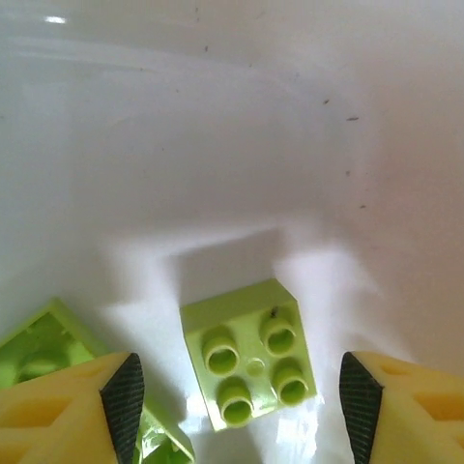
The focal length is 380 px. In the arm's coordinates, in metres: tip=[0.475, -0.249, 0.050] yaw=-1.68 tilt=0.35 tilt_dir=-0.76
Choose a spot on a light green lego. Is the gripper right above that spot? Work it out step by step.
Light green lego: at (245, 338)
Spot straight below the gripper: (237, 360)
Gap right in the picture ≈ 0.002 m
Gap up in the picture ≈ 0.005 m
Picture right, in the arm's axes = (cos(yaw), sin(yaw)) = (cos(-1.68), sin(-1.68)) = (-0.109, -0.994)
Picture up, in the arm's axes = (-sin(yaw), cos(yaw)) = (0.994, -0.109)
Move = gap right × picture right + gap up × picture up = 0.002 × (-0.109, -0.994) + 0.005 × (0.994, -0.109) = (0.005, -0.003) m
Goal = tip + move = (0.475, -0.249) + (0.005, -0.003) = (0.480, -0.252) m
Distance to move = √(0.005² + (-0.003)²) = 0.006 m
Lined up (within 0.02 m)? 0.006 < 0.02, so yes
